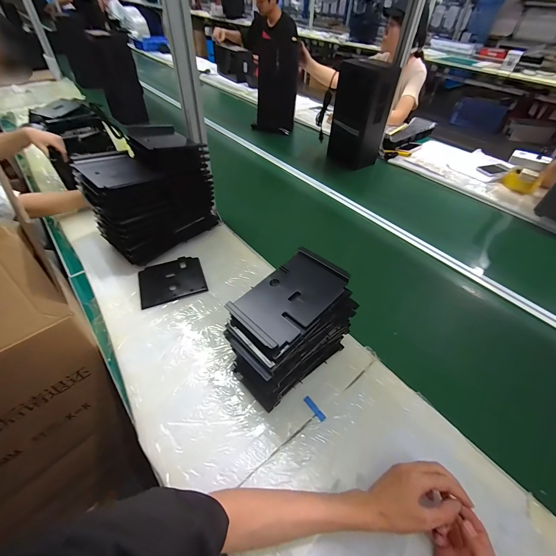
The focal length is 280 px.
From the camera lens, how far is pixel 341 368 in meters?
0.555

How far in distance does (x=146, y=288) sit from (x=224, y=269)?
0.643 feet

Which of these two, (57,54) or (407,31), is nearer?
(407,31)

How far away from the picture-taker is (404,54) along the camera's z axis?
3.413 feet

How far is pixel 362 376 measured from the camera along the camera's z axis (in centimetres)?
54.5

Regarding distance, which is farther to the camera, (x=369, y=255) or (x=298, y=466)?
(x=369, y=255)

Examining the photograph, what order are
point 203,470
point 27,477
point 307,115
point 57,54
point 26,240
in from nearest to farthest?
1. point 203,470
2. point 26,240
3. point 27,477
4. point 307,115
5. point 57,54

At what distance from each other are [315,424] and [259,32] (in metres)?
2.783

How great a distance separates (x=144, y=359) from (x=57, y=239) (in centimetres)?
53.7

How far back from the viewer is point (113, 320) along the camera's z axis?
2.056ft

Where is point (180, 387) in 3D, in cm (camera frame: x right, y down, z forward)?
(-18.7, 21.0, 52.8)

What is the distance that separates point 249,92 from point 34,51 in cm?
134.4

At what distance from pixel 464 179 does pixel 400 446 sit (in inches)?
43.42

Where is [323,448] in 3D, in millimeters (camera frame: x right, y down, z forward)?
(77, 288, 468)

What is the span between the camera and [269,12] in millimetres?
2028

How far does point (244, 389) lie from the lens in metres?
0.525

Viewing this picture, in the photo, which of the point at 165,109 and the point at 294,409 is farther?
the point at 165,109

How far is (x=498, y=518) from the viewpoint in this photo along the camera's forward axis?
0.408m

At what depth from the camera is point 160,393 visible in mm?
521

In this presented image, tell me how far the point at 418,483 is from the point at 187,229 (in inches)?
28.39

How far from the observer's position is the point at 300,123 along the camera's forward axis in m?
1.434

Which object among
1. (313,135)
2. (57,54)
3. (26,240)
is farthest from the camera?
(57,54)

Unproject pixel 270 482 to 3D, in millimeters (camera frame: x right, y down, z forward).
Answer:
(-12, 321, 435)
